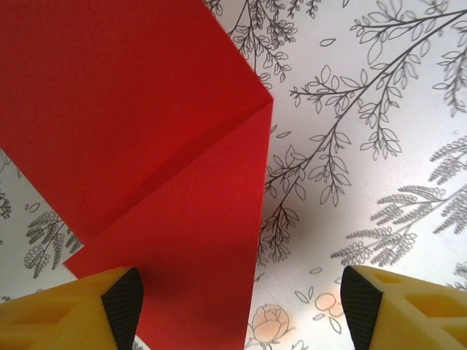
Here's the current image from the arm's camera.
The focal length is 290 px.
What's the distance from my viewpoint to the red paper located at <135, 118>? A rough figure will do.

10 centimetres.

what sideways move puts the gripper in line with the red paper located at <135, 118>? A rough figure will do.

Around 4 centimetres left.

What vertical jog, in the tool frame, puts the fingertips in line with the red paper located at <135, 118>? A rough figure will do.

5 centimetres up relative to the gripper axis.

